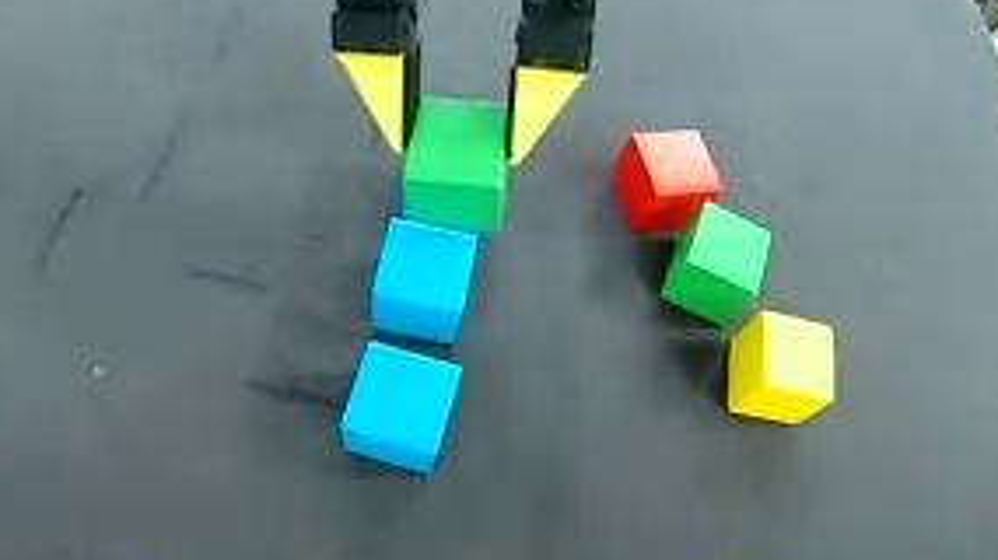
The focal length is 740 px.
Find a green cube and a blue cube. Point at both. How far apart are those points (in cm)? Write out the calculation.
Green cube: pixel (712, 281), depth ~ 25.6 cm
Blue cube: pixel (400, 393), depth ~ 22.5 cm
Offset in the image plane ~ 11.7 cm
Depth offset = 25.6 - 22.5 = 3.1 cm
Total distance = sqrt(offset in the image plane**2 + depth offset**2) = sqrt(11.7**2 + 3.1**2) = 12.1 cm
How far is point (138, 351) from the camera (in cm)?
25.3
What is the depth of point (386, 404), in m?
0.223
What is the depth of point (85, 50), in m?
0.309
